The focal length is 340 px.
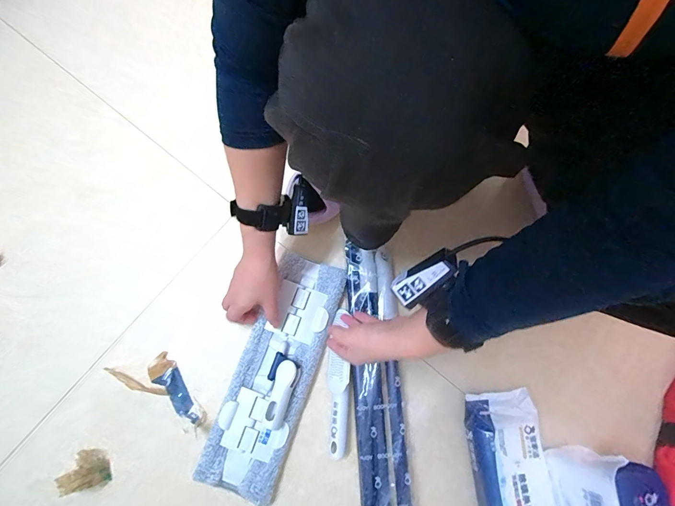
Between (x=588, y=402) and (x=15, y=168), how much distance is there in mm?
1085

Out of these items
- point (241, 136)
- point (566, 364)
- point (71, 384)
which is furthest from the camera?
point (566, 364)

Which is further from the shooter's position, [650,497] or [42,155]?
[42,155]

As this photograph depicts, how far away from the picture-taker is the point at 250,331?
558 mm

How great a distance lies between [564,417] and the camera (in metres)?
0.56

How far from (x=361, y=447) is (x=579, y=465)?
0.30 m

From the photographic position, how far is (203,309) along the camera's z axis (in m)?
0.57

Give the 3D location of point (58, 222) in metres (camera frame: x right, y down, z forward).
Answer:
(-0.518, -0.056, 0.624)

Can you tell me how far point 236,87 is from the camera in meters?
0.34

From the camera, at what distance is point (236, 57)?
12.29 inches

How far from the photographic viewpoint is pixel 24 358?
54.1 centimetres

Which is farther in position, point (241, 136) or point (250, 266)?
point (250, 266)

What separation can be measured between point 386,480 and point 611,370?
0.43 metres

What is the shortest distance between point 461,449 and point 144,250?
68.0 centimetres

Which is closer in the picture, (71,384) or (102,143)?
(71,384)

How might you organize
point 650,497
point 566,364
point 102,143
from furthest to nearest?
point 102,143
point 566,364
point 650,497

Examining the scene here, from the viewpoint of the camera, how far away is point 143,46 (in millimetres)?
687

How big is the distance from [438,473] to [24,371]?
2.194 feet

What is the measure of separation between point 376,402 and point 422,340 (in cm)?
21.8

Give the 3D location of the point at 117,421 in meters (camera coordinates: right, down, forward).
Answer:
(-0.341, 0.262, 0.521)

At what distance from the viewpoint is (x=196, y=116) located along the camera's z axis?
29.69 inches

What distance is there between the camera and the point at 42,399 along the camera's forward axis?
526 mm

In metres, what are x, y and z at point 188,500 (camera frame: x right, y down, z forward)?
(-0.222, 0.369, 0.501)
